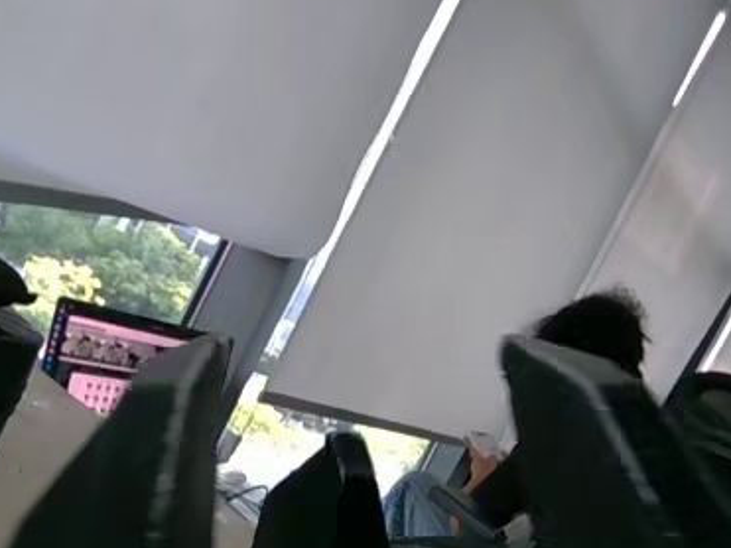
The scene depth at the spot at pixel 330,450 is 11.4 cm.
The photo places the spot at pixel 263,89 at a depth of 101.9 cm.
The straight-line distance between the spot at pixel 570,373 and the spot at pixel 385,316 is 135.3 cm.
